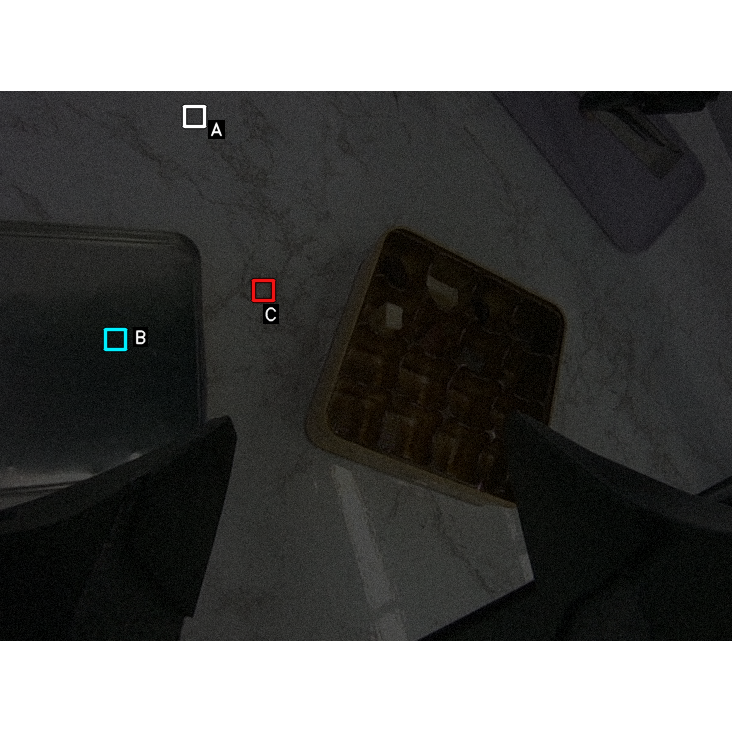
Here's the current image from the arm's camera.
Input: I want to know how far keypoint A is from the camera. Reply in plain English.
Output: 40.6 cm, roughly.
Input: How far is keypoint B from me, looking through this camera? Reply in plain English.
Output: That's 34.1 cm.
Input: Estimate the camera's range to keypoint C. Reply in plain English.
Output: 38.9 cm.
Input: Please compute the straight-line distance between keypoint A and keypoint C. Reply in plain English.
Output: roughly 16.6 cm
